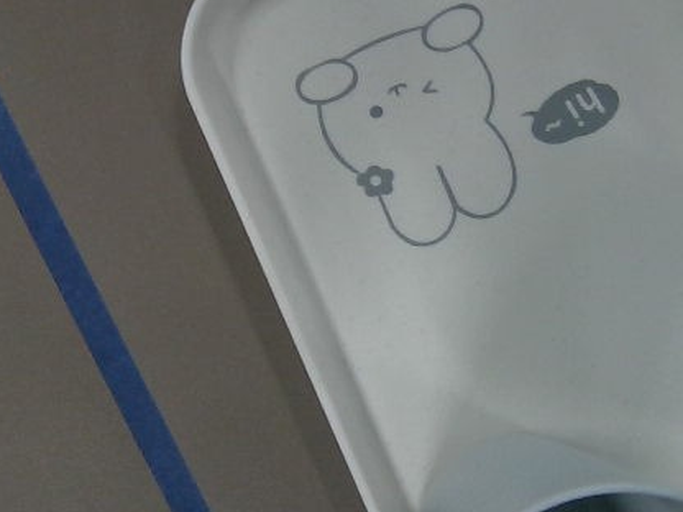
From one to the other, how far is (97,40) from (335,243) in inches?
3.67

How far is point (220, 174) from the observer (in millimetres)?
228

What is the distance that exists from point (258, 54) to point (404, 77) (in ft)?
0.145

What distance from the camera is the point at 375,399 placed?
0.228 meters

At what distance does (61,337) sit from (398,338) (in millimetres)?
99

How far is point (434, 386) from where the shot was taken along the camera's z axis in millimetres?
228

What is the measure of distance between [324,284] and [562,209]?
75 mm

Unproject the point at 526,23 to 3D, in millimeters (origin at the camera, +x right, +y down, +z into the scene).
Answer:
(56, -70, 228)

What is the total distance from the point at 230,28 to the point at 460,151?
77mm

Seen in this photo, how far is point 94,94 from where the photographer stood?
0.226 meters

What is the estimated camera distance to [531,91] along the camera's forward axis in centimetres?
22.8

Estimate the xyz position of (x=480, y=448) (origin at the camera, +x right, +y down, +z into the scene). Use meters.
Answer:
(0.041, 0.057, 0.228)

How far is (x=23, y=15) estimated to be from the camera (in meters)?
0.225

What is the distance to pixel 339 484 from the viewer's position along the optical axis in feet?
0.753

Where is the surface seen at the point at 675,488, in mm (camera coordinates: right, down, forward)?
(101, 70, 231)

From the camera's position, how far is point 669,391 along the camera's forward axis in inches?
9.07

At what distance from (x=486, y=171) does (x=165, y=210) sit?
0.317 feet

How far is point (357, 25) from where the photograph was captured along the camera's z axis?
226 mm
